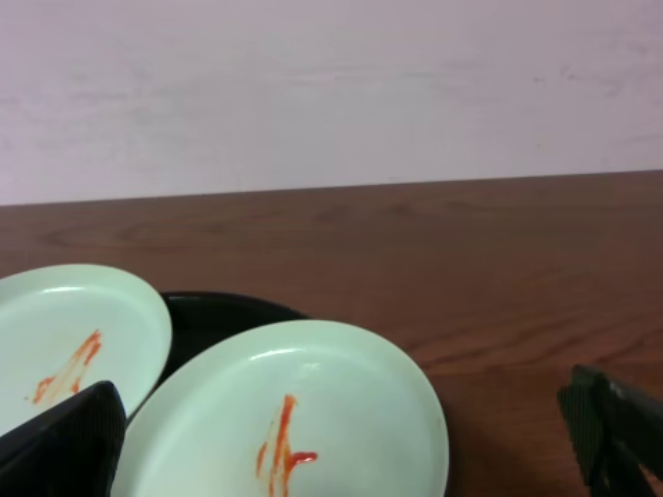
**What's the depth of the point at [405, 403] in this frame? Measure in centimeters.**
Approximately 27.2 centimeters.

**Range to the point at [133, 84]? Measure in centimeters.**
I'd estimate 54.1 centimeters.

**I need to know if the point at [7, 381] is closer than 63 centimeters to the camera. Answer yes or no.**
Yes.

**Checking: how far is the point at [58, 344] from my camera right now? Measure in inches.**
It's roughly 13.3 inches from the lens.

